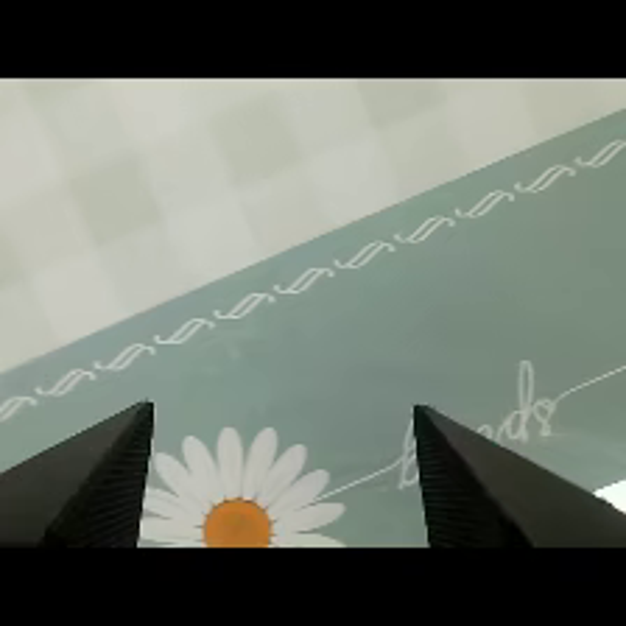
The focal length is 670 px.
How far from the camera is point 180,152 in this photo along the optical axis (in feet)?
1.125

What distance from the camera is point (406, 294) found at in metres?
0.358

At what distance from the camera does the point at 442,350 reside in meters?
0.363

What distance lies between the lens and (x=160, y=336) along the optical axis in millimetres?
354

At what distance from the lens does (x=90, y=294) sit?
0.350 meters

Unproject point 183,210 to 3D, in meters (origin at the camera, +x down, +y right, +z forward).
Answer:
(-0.059, -0.056, 0.347)

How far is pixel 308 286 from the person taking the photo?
1.164 ft

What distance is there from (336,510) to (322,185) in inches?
6.95

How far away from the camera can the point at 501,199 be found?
0.355 m

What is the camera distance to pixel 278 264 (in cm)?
35.2

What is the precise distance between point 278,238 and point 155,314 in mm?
76

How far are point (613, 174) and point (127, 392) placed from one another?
28.3 centimetres

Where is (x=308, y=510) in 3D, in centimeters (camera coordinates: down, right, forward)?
(10.3, 1.0, 37.0)

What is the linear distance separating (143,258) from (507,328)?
19.7 cm

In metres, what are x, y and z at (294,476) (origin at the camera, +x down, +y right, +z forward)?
(0.083, 0.002, 0.368)

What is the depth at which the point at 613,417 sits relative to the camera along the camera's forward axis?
37.2 cm

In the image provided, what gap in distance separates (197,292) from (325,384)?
84 mm
